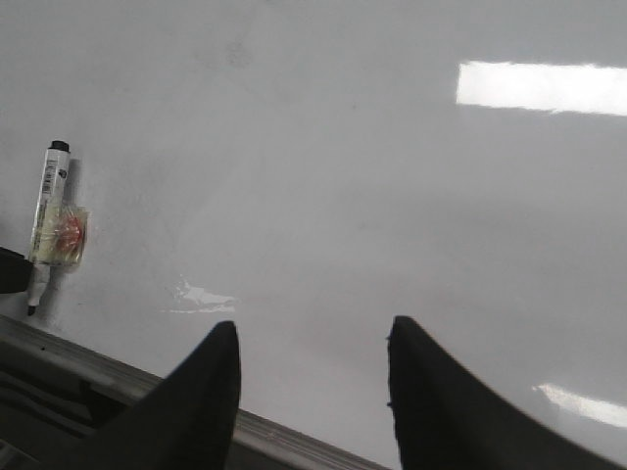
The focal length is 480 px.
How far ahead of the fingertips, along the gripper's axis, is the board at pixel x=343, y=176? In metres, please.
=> 0.199 m
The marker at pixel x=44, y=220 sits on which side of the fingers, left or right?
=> Left
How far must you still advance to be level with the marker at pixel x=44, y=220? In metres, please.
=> 0.240 m
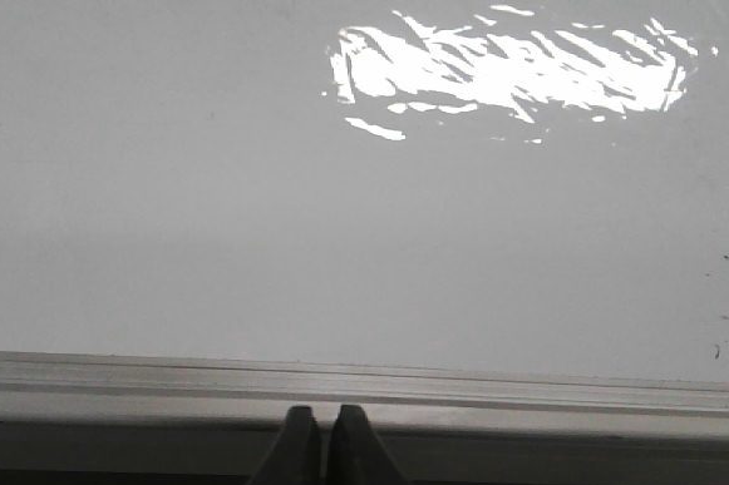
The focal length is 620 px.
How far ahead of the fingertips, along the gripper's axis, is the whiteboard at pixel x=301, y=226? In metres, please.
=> 0.081 m
